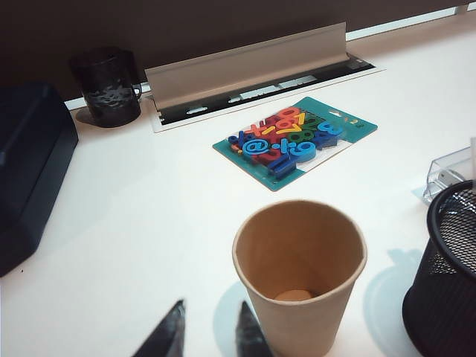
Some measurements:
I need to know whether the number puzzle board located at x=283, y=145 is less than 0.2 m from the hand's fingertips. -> no
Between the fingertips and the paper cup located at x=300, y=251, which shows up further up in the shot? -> The paper cup located at x=300, y=251 is further up in the shot.
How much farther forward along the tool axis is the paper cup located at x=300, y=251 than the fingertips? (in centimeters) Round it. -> Estimated 12 cm.
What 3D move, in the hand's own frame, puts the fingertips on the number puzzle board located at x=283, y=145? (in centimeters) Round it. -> It's 5 cm right, 8 cm down and 32 cm forward in the gripper's frame.
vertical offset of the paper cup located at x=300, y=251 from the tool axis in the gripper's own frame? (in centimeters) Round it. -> In gripper coordinates, the vertical correction needed to align with the paper cup located at x=300, y=251 is 8 cm down.
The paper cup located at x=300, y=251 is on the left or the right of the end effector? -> The paper cup located at x=300, y=251? right.
